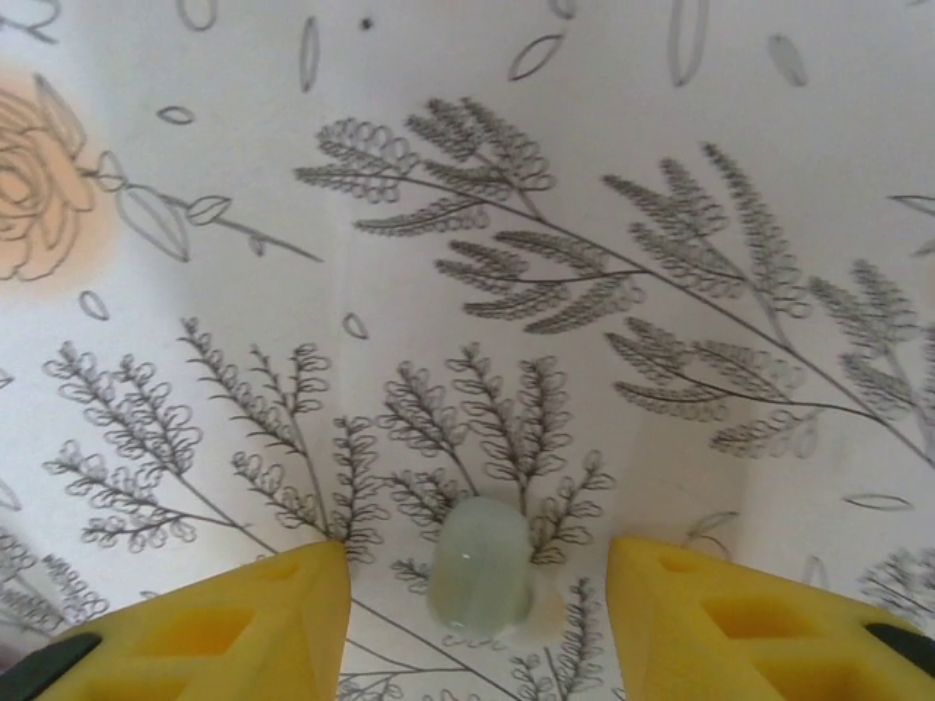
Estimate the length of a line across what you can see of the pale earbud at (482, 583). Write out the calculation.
Real size ≈ 2.2 cm
Edge pixels: (478, 496), (485, 639)
Apparent size = √((485 - 478)² + (639 - 496)²) = 143 px
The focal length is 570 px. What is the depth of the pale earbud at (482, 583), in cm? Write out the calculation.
Depth = focal length × real size / apparent size = 570 × 2.2 / 143 = 8.8 cm
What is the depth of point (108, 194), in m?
0.077
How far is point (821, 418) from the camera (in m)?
0.088
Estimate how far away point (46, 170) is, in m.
0.076
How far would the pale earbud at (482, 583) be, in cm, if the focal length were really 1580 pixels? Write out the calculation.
Depth = focal length × real size / apparent size = 1580 × 2.2 / 143 = 24.3 cm
